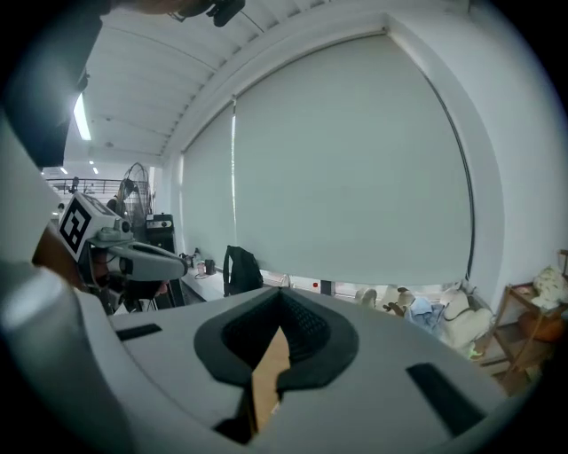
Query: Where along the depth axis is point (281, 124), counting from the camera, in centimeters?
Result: Around 95.2 cm.
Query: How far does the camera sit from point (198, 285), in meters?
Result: Around 1.529 m.
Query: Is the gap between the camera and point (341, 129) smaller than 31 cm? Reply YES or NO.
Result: NO.
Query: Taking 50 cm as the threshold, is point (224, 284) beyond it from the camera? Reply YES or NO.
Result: YES.
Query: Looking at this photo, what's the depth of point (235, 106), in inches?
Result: Around 49.9 in.
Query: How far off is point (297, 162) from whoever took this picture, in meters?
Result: Around 0.905 m.
